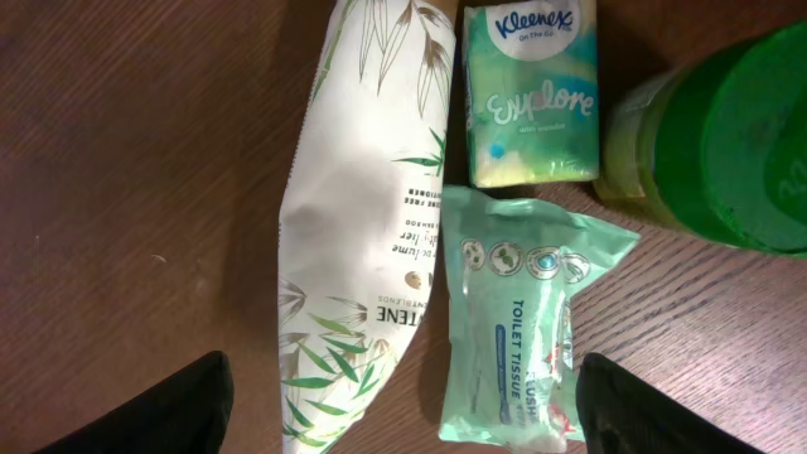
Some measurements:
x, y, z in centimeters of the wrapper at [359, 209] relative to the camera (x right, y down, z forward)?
[-1.5, -0.6, 15.5]

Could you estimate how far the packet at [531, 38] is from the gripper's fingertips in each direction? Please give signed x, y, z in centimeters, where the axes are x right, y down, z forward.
[5.2, -10.9, 6.6]

